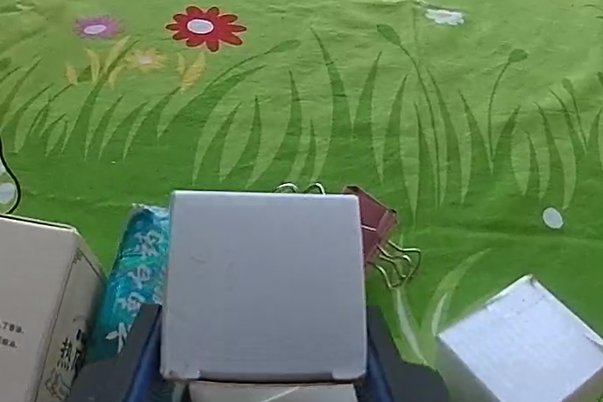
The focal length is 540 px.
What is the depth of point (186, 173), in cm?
22.1
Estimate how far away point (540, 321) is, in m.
0.143
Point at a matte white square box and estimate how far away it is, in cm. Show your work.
Location: (265, 274)
Endpoints: (166, 286), (363, 289)
Span in the image = √((363 - 166)² + (289 - 286)²) = 197 px
Real span ≈ 3.9 cm
Distance = focal length × real span / span in the image = 540 × 3.9 / 197 = 10.7 cm
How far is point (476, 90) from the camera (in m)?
0.242
